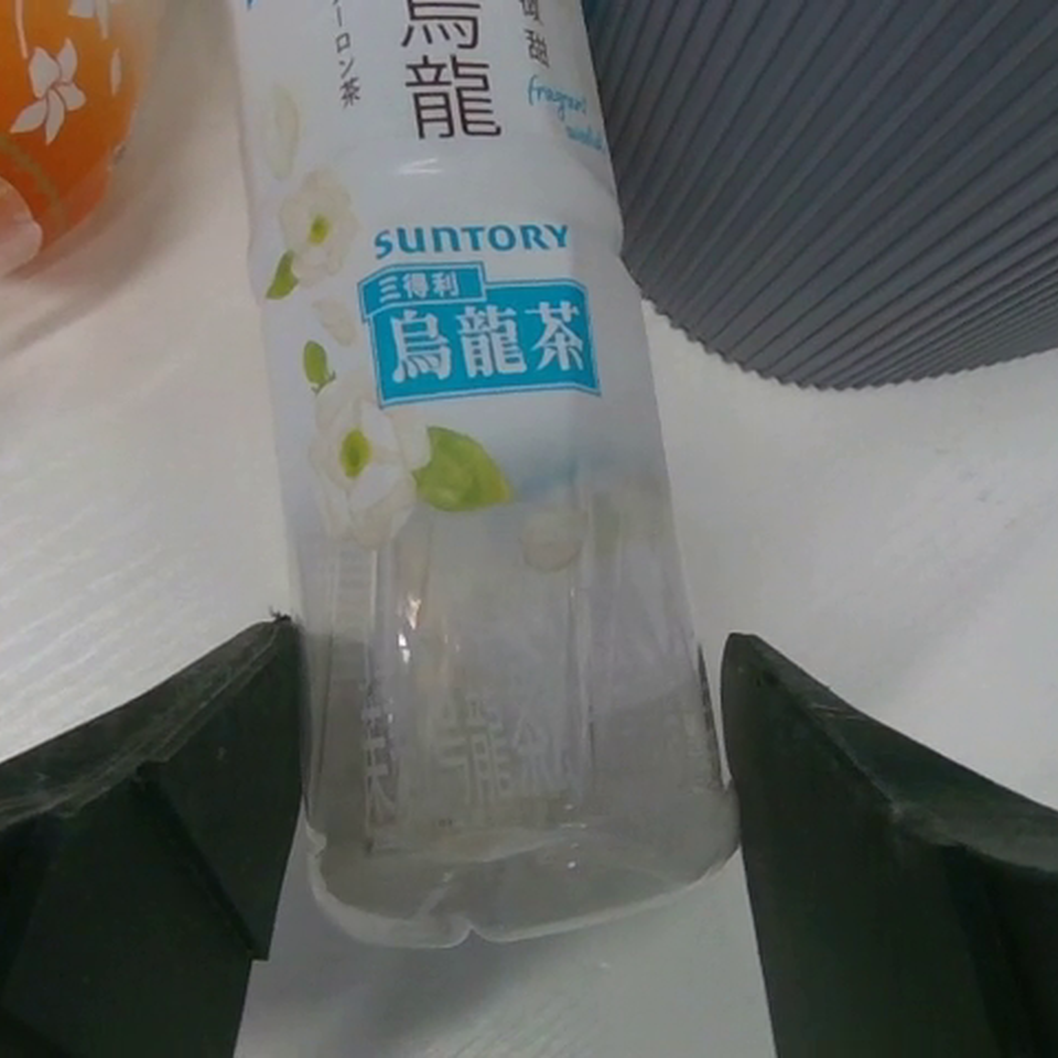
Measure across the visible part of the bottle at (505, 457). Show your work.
True span: about 5.5 cm
Edge pixels: (282, 479), (660, 442)
Span in the image = sqrt((660 - 282)^2 + (479 - 442)^2) = 380 px
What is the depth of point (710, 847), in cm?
12.6
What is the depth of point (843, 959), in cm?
7.3
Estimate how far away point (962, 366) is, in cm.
22.2
